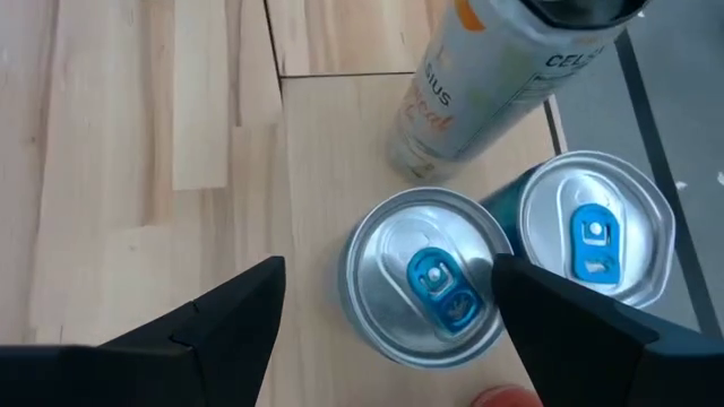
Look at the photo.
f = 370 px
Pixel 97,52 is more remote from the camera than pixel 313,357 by 3.0 inches.
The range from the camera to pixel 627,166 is 4.7 inches.
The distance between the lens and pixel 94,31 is 12.0 inches.
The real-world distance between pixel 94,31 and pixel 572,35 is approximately 14.2 inches.
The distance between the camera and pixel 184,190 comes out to 11.1 inches.
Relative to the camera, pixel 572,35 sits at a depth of 4.3 inches.
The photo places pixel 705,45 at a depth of 55.7 inches.
